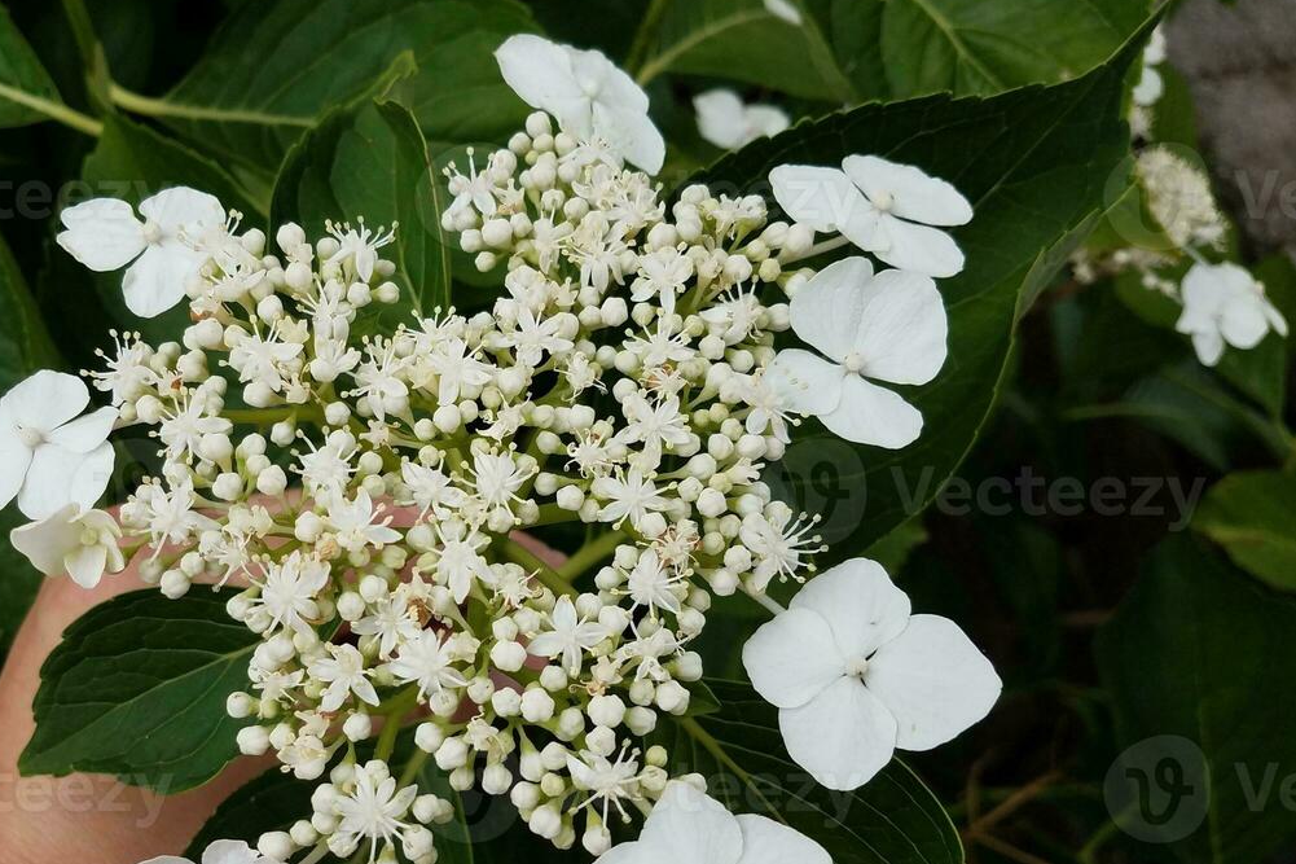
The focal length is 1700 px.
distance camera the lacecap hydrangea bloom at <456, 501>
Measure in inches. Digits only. 9.6
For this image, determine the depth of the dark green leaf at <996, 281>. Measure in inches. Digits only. 11.1
